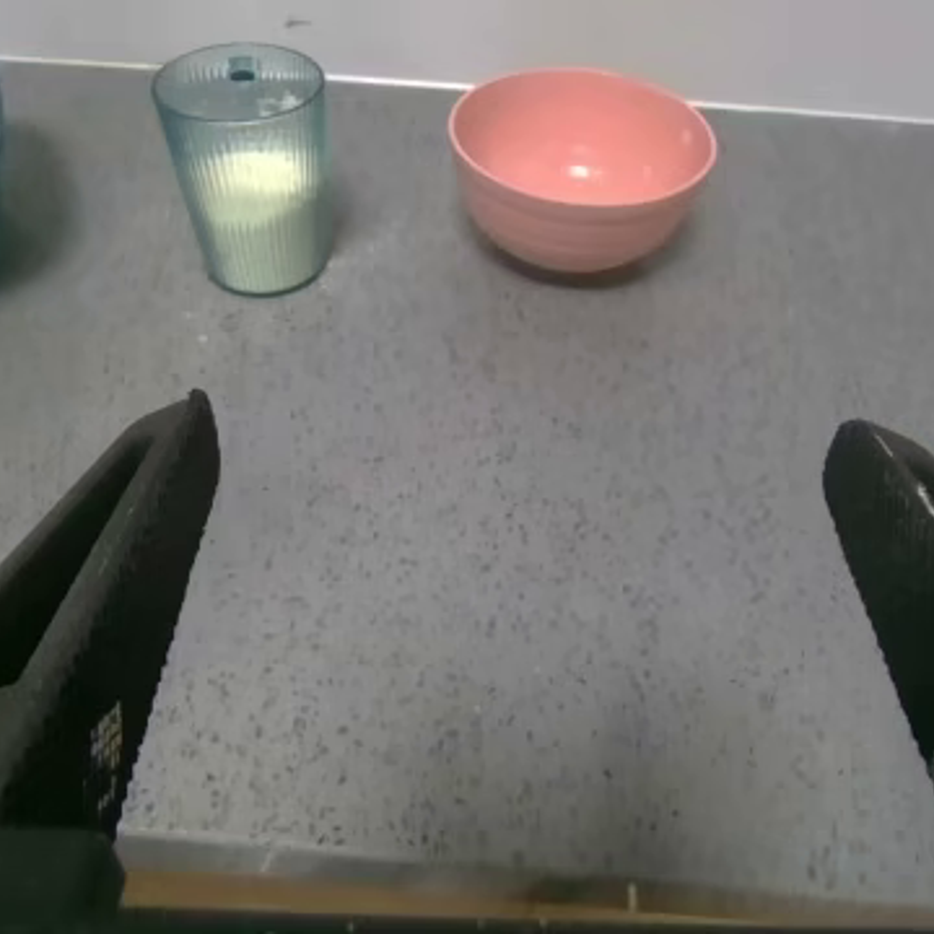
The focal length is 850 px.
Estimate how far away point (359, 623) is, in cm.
34.7
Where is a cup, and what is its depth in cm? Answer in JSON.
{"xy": [245, 169], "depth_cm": 40.9}
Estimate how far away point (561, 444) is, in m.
0.413
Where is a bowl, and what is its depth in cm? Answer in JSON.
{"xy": [579, 167], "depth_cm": 53.0}
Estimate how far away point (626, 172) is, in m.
0.522
